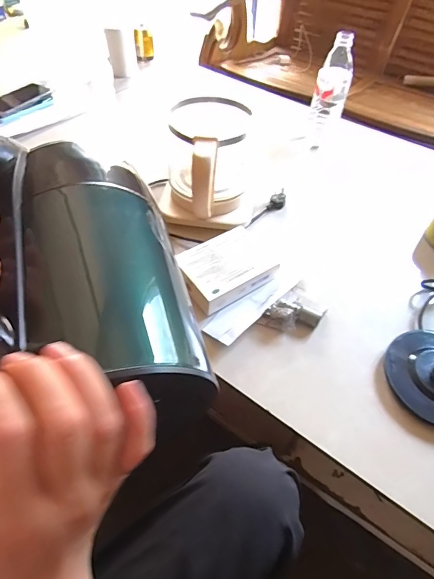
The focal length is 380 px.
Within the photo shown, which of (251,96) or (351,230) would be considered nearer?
(351,230)

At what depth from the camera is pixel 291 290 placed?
0.59 m

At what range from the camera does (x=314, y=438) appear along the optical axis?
0.46 metres

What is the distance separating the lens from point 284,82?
5.321 ft

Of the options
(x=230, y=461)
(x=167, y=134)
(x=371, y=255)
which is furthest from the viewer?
(x=167, y=134)

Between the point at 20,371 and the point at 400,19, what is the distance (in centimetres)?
198.5

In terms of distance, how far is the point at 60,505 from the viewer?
17.1 cm

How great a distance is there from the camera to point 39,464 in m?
0.16

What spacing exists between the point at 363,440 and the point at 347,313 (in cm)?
19.9

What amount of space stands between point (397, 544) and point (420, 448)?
1.254 feet

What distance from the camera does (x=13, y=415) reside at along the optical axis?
6.33 inches

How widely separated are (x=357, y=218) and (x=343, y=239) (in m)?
0.09

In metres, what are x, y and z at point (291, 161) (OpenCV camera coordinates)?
(0.175, -0.303, 0.888)

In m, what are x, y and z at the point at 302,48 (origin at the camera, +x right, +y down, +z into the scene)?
(0.411, -1.159, 1.806)

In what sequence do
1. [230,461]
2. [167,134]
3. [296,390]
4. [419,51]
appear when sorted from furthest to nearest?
[419,51]
[167,134]
[296,390]
[230,461]

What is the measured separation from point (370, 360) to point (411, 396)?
2.62 inches

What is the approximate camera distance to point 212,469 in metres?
0.38

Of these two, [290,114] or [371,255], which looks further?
[290,114]

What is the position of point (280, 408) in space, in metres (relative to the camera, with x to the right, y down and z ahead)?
(0.082, 0.154, 0.486)

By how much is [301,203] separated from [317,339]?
35.2cm

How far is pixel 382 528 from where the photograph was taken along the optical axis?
2.324 ft

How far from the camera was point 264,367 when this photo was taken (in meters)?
0.53

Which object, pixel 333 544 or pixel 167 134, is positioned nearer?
pixel 333 544
